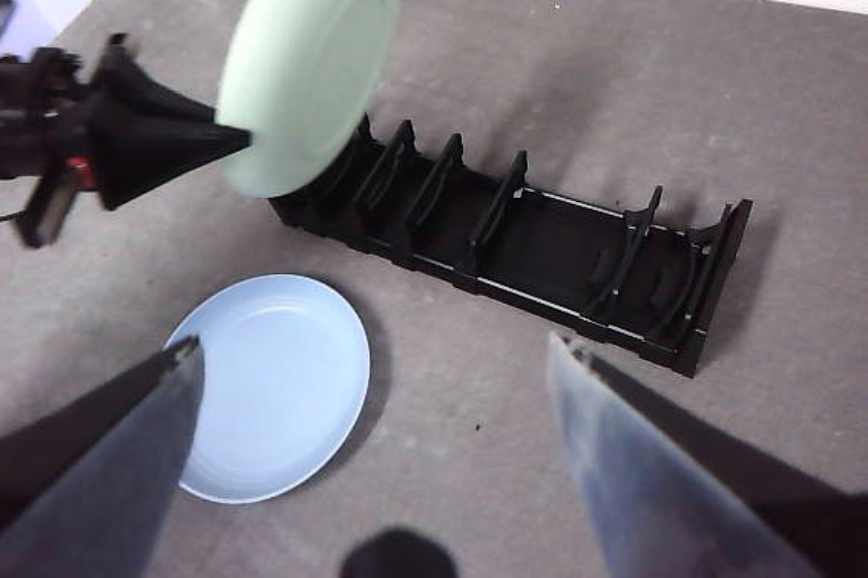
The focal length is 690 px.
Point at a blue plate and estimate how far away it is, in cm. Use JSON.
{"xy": [287, 356], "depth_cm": 61.6}
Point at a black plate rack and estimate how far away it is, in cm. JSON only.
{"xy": [611, 275], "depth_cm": 57.5}
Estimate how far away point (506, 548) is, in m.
0.494
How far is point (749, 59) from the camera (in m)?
0.677
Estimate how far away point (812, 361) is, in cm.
51.5
